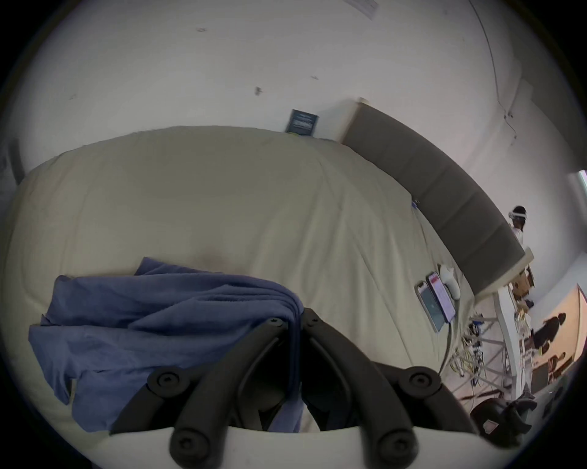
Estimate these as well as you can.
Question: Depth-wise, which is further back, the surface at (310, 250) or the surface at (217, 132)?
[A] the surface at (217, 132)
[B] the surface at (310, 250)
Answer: A

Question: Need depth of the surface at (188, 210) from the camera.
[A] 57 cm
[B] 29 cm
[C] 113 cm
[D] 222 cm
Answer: B

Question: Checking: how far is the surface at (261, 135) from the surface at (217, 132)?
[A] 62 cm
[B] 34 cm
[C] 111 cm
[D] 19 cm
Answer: D

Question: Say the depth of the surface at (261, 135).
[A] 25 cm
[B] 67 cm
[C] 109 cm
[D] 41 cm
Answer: B

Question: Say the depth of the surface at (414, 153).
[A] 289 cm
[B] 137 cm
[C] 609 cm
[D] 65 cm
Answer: D

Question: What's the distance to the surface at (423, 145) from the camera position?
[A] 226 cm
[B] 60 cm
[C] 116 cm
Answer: B

